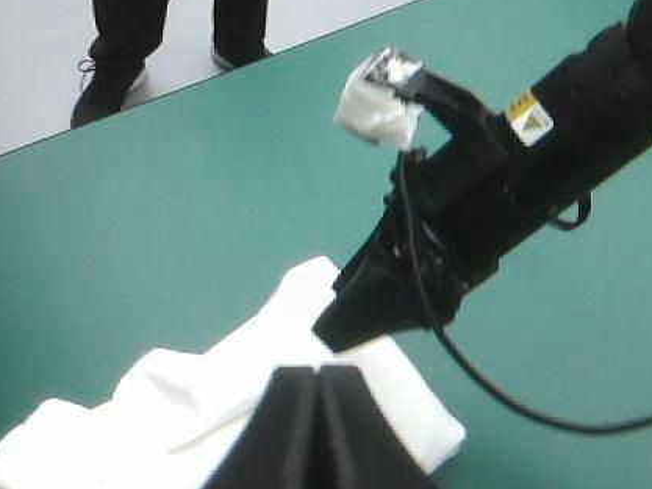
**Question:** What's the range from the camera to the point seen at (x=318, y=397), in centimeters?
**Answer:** About 10.4 cm

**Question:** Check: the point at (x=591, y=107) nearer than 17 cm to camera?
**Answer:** No

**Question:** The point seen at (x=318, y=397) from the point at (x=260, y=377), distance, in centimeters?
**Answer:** About 42.3 cm

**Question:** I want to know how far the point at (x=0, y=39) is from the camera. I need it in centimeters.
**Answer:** About 180.1 cm

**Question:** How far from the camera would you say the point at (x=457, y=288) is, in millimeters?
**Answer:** About 386 mm

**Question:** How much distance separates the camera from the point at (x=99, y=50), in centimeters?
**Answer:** About 150.2 cm

